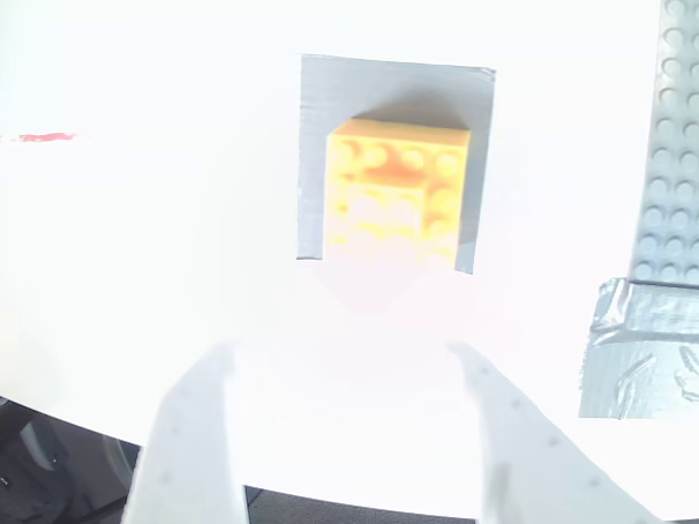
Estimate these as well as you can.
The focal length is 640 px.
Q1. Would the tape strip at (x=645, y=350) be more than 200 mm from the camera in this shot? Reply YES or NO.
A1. NO

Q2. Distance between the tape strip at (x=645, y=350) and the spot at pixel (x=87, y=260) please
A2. Straight line: 186 mm.

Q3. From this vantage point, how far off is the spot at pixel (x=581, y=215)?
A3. Its depth is about 156 mm.

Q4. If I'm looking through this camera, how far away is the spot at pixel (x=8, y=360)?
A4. Approximately 244 mm.

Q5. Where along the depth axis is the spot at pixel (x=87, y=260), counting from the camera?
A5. Looks like 204 mm.

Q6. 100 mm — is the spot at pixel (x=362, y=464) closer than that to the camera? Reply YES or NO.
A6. NO

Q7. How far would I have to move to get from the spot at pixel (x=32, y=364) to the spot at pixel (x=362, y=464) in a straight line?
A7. About 149 mm.

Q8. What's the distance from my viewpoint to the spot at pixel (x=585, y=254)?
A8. That's 160 mm.

